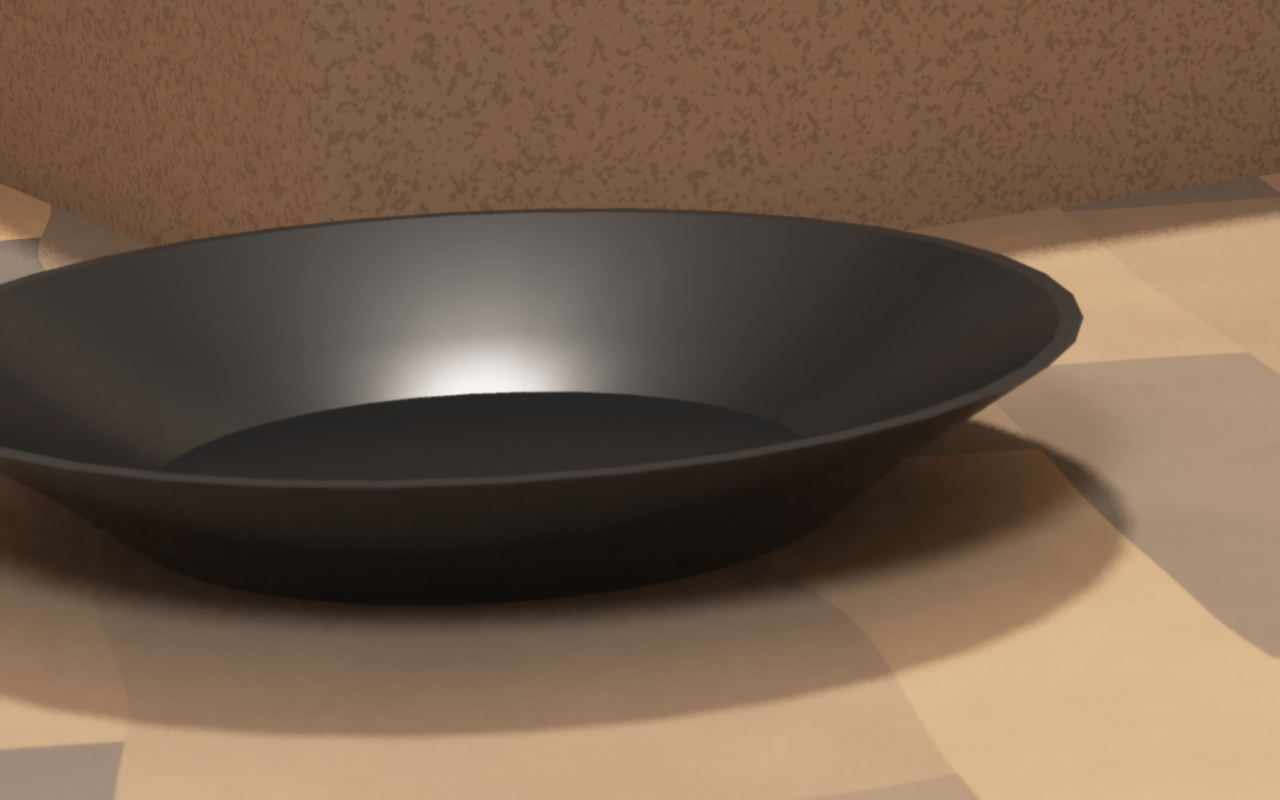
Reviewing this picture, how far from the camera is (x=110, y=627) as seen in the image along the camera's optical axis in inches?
19.90

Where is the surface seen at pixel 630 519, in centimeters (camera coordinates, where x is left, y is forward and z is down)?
(0.1, 49.0, 1.4)

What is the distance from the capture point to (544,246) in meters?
0.621

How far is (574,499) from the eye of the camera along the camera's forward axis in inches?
18.90

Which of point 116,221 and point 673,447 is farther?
point 116,221

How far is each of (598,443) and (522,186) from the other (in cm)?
12.2

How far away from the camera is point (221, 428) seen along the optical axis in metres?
0.582

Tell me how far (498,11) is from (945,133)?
0.301 feet

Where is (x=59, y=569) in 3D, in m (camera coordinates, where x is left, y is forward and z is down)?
(0.075, 0.532, 0.022)

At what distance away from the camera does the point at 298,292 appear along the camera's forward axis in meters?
0.611

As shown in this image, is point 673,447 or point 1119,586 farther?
point 673,447

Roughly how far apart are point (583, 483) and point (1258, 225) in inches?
10.48

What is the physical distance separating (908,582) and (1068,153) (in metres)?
0.236

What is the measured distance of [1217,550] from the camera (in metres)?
0.519

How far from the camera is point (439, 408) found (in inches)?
23.26

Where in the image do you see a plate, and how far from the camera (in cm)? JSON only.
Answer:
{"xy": [502, 393], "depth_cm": 59.8}

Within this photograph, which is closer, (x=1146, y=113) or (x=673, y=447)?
(x=673, y=447)

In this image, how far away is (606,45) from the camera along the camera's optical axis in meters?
0.684
